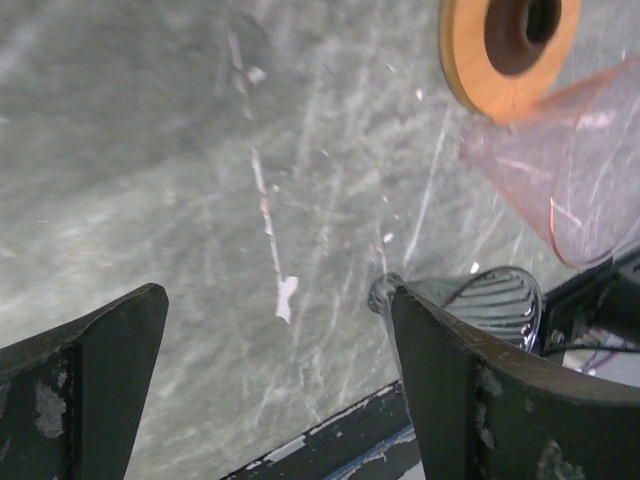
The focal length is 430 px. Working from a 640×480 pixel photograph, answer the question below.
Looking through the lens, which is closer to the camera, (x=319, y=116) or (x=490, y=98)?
(x=319, y=116)

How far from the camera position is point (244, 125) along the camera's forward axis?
0.222 meters

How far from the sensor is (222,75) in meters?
0.207

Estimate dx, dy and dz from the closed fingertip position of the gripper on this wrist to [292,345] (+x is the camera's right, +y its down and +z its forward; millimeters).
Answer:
(-4, 53, 142)

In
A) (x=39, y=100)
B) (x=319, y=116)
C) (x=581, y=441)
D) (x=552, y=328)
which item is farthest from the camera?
(x=552, y=328)

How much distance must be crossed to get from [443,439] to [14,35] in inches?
7.97

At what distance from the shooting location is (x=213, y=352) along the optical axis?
259 mm

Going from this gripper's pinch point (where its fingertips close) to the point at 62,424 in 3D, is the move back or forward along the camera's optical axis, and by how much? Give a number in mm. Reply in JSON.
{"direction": "back", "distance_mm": 68}

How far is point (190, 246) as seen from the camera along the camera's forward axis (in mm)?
228

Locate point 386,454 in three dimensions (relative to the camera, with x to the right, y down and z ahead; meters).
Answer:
(0.059, 0.191, 0.386)

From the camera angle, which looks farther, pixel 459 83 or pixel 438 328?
pixel 459 83

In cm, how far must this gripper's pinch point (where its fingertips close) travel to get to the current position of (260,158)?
10.6

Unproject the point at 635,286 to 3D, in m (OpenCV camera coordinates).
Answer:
(0.333, 0.049, 0.472)

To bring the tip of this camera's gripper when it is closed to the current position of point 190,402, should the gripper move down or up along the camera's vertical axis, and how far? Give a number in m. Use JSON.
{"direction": "down", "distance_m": 0.082}

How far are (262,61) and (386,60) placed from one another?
3.10 inches

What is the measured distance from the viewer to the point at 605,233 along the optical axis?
0.454 meters

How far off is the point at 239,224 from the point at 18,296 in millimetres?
112

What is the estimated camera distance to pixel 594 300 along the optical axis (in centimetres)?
47.9

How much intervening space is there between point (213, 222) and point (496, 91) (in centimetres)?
20.5

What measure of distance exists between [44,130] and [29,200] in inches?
1.24

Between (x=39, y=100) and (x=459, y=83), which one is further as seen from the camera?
(x=459, y=83)

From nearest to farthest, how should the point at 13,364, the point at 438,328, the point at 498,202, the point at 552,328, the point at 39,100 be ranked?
1. the point at 13,364
2. the point at 438,328
3. the point at 39,100
4. the point at 498,202
5. the point at 552,328

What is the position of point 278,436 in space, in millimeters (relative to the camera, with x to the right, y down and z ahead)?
(-31, 144, 314)

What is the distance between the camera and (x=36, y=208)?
7.22 inches

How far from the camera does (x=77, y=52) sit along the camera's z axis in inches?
6.80

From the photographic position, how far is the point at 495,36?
272 millimetres

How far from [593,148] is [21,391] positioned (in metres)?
0.455
